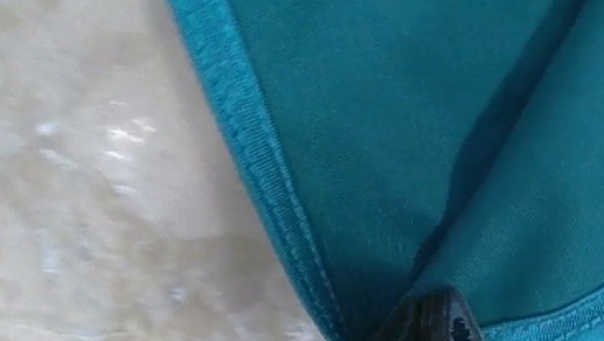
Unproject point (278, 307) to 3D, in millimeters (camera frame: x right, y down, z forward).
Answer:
(-4, 28, 150)

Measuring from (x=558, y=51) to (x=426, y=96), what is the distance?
0.087ft

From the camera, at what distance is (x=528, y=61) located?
12.9cm

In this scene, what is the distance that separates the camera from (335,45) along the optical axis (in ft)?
0.42

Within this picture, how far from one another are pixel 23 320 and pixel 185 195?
0.129 ft

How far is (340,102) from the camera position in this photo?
0.432 ft

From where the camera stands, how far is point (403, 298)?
0.14 m

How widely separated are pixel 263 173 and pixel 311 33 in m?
0.03

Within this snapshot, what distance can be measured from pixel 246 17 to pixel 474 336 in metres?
0.07

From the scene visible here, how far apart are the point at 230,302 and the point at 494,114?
6.5 centimetres

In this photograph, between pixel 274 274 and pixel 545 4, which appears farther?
pixel 274 274

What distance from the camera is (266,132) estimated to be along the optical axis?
13.3 centimetres

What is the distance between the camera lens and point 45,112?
13.3 centimetres

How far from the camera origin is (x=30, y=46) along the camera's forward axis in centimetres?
12.9

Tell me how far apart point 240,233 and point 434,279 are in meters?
0.04

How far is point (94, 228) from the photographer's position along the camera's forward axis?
14.1 centimetres

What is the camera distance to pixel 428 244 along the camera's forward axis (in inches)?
5.59

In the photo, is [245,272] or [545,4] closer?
[545,4]

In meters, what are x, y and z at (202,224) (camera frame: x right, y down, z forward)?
(-0.018, 0.010, 0.142)

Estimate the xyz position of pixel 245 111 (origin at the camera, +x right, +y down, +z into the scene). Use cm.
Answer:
(-0.9, -1.0, 13.1)
